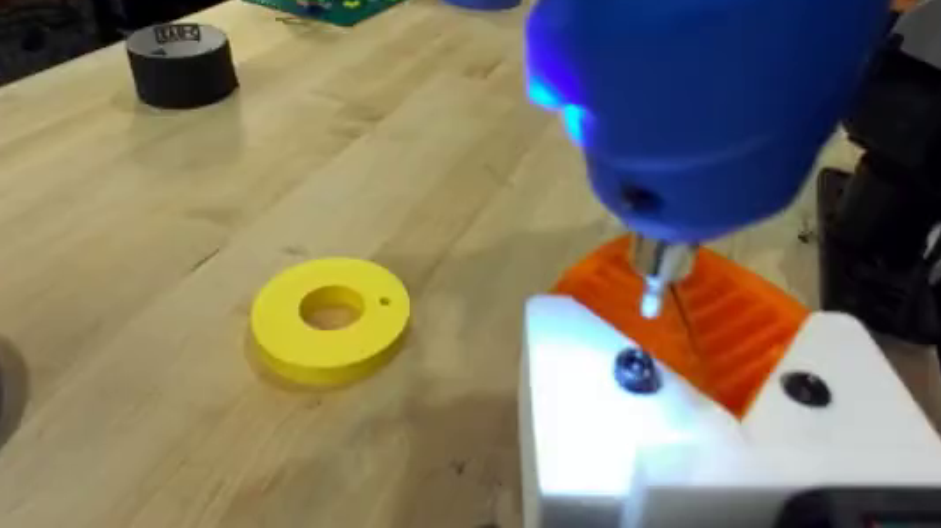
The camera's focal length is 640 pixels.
Q1. Jaw opening for the yellow disc in inches? No need to be exact. Leave out the unit.
A1. 3

